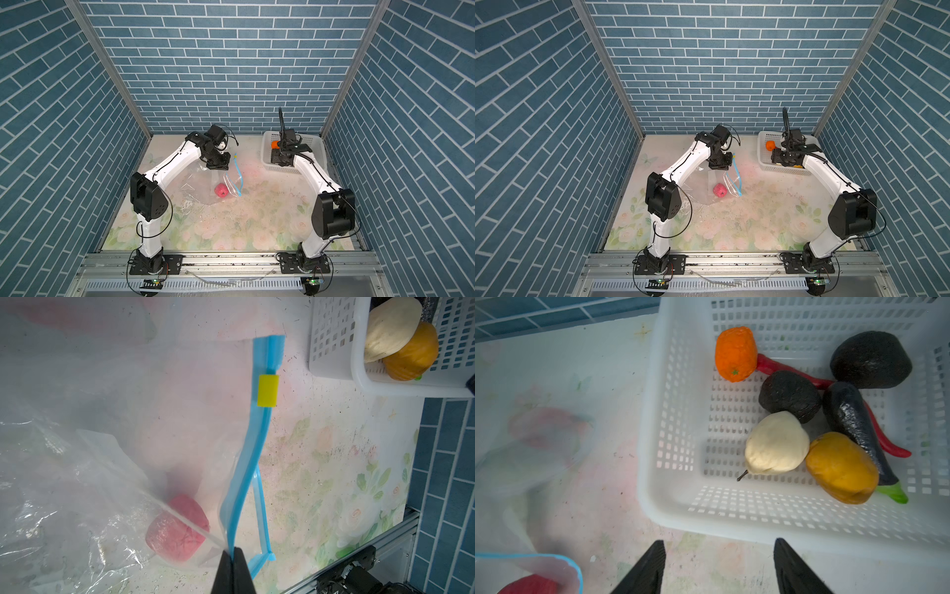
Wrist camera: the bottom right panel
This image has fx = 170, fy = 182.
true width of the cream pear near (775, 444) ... 3 in.
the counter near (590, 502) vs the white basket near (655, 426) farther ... The counter.
